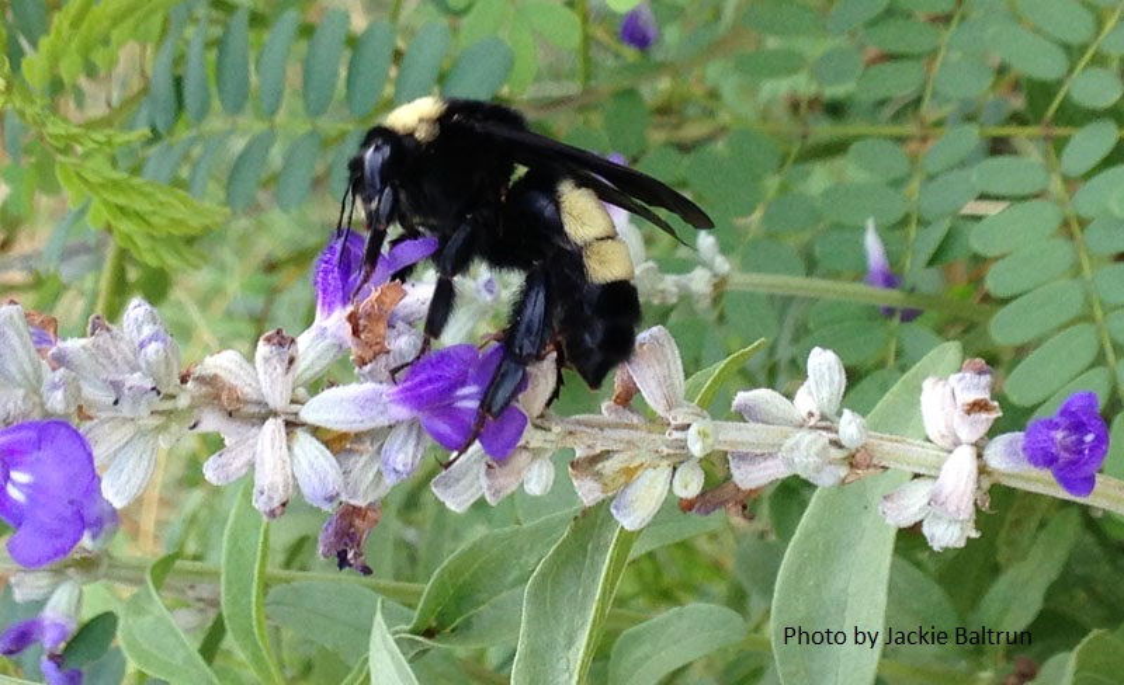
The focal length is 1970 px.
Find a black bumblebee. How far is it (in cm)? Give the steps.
Position in the image: (514, 229)
Opposite edges: (380, 125), (635, 327)
Size in the image = sqrt((635 - 380)^2 + (327 - 125)^2) = 325 px
Real size: about 2.7 cm
Depth = focal length * real size / size in the image = 1970 * 2.7 / 325 = 16.4 cm
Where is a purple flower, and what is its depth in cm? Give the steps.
Position in the image: (427, 402)
Opposite edges: (301, 410), (517, 407)
Size in the image = sqrt((517 - 301)^2 + (410 - 407)^2) = 216 px
Real size: about 1.6 cm
Depth = focal length * real size / size in the image = 1970 * 1.6 / 216 = 14.6 cm
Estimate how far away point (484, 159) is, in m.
0.161
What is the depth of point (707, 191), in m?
0.221
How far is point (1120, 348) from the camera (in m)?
0.186
